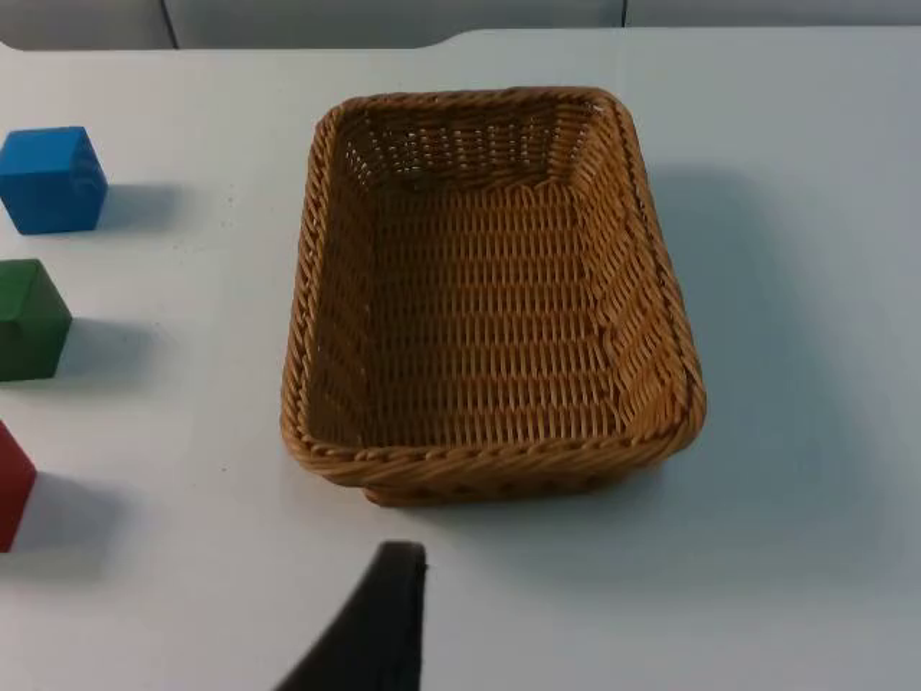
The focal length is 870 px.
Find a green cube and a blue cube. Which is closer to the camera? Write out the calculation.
Green cube: pixel (33, 310), depth ~ 49.7 cm
Blue cube: pixel (52, 180), depth ~ 56.7 cm
Depths: 49.7 < 56.7
Closer to the camera: green cube
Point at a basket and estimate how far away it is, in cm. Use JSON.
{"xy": [491, 346], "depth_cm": 51.5}
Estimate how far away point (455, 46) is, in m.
0.735
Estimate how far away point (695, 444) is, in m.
0.470
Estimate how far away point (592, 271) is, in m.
0.547
